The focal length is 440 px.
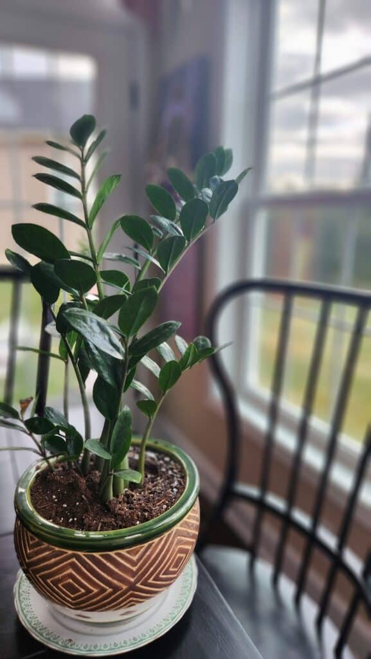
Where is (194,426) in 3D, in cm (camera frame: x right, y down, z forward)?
(4, 45, 207)

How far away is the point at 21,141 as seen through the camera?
1.85 metres

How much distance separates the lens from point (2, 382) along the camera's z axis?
2.03 meters

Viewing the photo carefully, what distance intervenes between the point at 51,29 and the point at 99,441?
1953mm

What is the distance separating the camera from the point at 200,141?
5.49 feet

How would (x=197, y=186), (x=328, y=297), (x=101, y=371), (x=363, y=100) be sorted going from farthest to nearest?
1. (x=363, y=100)
2. (x=328, y=297)
3. (x=197, y=186)
4. (x=101, y=371)

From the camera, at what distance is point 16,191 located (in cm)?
190

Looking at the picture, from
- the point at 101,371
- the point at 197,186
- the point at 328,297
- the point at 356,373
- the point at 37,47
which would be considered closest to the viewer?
the point at 101,371

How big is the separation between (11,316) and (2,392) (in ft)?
2.74

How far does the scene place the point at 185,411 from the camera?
83.9 inches

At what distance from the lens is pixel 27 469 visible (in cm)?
47

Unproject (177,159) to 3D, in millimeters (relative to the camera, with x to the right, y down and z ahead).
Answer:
(-31, -680, 1780)

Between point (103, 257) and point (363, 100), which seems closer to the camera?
point (103, 257)

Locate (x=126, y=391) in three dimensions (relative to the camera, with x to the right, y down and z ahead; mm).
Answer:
(-55, 58, 414)

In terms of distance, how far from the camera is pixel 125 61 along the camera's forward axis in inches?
77.2

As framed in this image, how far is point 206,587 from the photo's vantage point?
0.49 metres

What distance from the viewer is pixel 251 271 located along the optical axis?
166 cm

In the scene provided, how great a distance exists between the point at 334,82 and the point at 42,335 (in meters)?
1.08

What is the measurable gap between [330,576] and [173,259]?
2.30ft

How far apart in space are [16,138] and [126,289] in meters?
1.73

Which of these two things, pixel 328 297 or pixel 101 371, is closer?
pixel 101 371

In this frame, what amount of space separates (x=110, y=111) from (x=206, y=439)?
1522 millimetres

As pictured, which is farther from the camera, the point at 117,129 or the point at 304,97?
the point at 117,129
